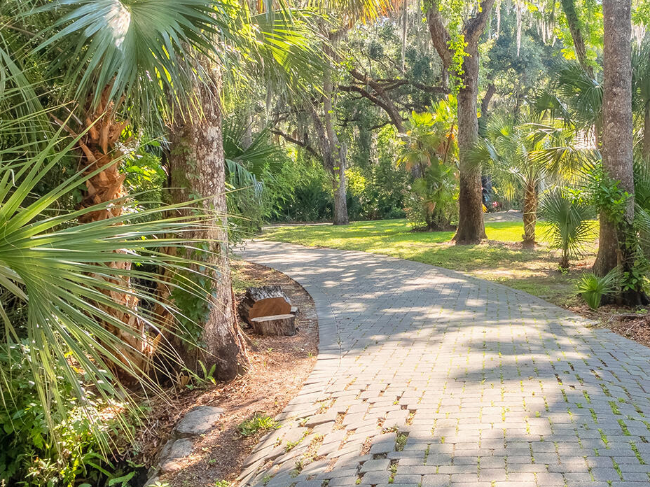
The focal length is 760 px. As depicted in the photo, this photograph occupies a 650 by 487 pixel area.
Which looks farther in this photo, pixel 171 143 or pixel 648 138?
pixel 648 138

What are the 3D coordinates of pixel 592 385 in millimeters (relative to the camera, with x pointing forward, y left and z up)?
(5944, -2176, -1168)

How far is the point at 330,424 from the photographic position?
18.1 feet

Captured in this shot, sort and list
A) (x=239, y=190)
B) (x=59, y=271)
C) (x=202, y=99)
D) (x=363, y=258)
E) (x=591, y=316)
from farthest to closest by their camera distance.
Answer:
(x=363, y=258)
(x=239, y=190)
(x=591, y=316)
(x=202, y=99)
(x=59, y=271)

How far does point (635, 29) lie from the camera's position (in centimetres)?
2753

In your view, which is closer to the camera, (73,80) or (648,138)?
(73,80)

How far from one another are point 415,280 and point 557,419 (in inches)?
311

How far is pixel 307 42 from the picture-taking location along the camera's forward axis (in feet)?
19.3

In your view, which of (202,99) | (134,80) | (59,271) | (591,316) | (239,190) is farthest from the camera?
(239,190)

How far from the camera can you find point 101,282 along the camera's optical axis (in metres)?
3.62

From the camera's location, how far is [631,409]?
531 centimetres

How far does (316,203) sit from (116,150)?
2721 centimetres

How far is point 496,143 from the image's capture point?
19745mm

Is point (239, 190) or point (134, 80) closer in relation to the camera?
point (134, 80)

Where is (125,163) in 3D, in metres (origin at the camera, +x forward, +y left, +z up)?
(6.74, 1.50, 0.67)

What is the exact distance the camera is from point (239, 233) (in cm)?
1122

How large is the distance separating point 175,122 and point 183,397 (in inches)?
92.9

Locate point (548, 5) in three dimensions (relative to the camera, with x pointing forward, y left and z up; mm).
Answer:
(17422, -5372, 5785)

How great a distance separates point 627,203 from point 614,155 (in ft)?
2.61

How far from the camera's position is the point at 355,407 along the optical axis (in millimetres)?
5828

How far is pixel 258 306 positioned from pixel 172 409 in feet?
8.63

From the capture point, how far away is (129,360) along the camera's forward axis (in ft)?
11.9

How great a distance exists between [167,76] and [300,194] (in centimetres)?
2800
